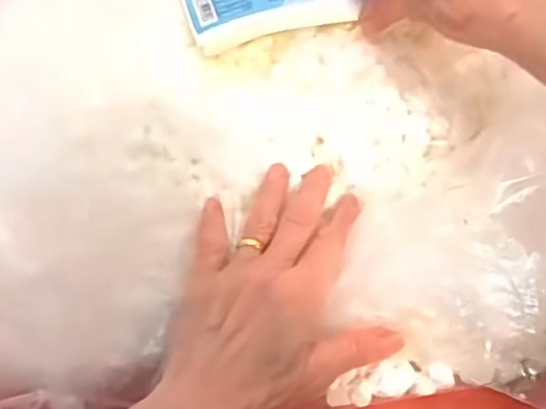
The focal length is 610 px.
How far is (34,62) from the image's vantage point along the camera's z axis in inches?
14.35

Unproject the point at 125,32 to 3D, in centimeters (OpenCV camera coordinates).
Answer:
(-8.9, -10.6, 40.0)

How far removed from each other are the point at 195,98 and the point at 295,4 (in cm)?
9.2

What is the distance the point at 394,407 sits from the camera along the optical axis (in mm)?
329

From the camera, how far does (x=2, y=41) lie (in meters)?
0.369

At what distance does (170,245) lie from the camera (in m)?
0.345

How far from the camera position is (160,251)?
1.124ft

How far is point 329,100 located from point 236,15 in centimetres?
8.2

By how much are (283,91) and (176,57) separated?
0.069 metres

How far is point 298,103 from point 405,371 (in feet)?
0.579

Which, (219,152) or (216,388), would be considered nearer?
(216,388)

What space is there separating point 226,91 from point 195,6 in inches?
2.66

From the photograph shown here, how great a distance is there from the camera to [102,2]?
0.414 metres

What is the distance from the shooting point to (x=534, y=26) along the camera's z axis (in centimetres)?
28.1

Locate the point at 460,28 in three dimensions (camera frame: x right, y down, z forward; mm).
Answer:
(100, -93, 314)

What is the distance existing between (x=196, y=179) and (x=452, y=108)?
0.162 m

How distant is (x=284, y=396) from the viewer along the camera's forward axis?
0.934ft

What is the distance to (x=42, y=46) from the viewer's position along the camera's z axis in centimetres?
37.5

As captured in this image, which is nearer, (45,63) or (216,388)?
(216,388)

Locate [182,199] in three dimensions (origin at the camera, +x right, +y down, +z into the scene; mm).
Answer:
(-49, -2, 359)
